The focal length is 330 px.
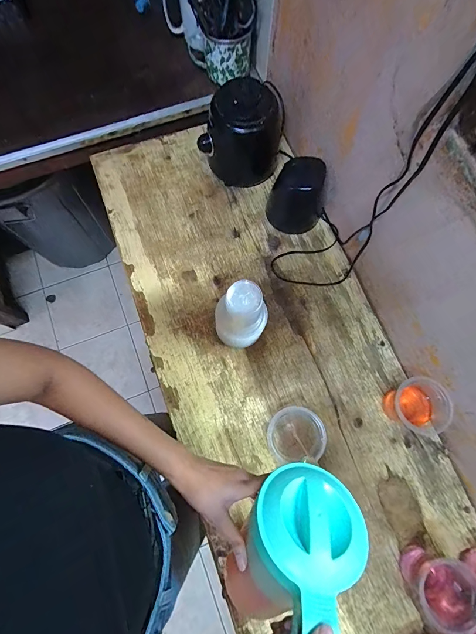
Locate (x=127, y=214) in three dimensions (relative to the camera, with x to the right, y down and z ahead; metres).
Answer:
(-0.238, -0.220, 0.709)

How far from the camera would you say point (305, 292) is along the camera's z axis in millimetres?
673

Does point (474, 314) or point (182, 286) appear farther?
point (182, 286)

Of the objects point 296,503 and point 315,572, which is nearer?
point 315,572

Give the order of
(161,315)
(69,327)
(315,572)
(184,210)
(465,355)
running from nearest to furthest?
1. (315,572)
2. (465,355)
3. (161,315)
4. (184,210)
5. (69,327)

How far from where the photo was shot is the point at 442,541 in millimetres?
550

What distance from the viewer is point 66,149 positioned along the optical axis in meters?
0.72

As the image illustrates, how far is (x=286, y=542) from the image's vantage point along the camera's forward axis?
0.33m

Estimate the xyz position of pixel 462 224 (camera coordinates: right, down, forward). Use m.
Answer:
(0.271, -0.112, 0.397)

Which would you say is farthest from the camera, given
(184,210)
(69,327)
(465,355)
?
(69,327)

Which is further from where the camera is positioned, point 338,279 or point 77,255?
point 77,255

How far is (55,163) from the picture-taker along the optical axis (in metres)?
0.74

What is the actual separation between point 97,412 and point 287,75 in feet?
2.37

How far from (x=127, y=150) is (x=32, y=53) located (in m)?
0.35

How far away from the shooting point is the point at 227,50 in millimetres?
686

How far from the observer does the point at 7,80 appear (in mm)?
763

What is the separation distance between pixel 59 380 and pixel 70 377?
0.01 m

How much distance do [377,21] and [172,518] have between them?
2.261ft

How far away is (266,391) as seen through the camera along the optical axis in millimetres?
617

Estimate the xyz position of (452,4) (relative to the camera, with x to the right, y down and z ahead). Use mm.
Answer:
(208, -303, 319)

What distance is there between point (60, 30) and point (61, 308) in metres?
0.95

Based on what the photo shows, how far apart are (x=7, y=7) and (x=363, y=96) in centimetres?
82.7

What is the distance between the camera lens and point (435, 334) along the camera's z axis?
1.695ft
